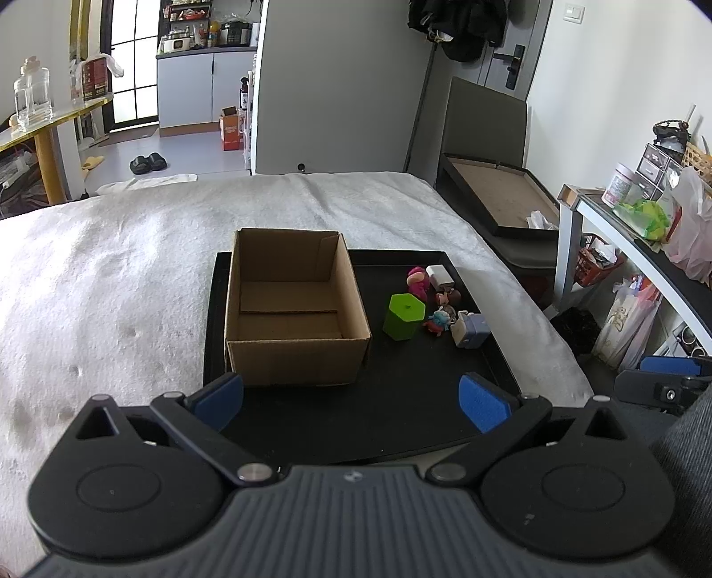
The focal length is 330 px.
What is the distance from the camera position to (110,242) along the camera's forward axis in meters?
0.517

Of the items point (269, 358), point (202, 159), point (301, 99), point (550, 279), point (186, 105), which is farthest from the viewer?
point (186, 105)

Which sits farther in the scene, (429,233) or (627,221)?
(429,233)

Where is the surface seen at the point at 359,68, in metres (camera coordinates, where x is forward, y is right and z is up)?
(1.337, 0.045, 1.107)

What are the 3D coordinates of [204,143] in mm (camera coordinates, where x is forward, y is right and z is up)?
(2044, -1059, 1099)

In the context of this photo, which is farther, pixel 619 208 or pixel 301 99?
pixel 301 99

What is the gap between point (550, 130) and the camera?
33.91 inches

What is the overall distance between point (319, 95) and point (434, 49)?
25.96 inches

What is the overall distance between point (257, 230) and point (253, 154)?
1355mm

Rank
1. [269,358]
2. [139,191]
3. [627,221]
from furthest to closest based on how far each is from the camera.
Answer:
[139,191], [627,221], [269,358]

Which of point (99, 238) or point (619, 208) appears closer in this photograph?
point (619, 208)

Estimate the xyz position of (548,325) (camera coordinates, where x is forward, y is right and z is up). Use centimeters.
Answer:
(50.5, 34.8, -5.3)

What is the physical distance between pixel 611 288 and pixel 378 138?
54.28 inches

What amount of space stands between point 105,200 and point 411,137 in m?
1.580

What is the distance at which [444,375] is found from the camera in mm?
410

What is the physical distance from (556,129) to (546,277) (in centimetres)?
52.3

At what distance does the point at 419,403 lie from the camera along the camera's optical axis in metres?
0.374

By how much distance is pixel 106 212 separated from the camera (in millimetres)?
583

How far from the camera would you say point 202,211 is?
62.6 cm

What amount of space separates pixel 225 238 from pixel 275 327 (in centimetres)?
25.2

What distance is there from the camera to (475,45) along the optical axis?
100.6cm

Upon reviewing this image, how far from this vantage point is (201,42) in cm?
180.4

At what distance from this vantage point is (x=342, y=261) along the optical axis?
0.411 meters
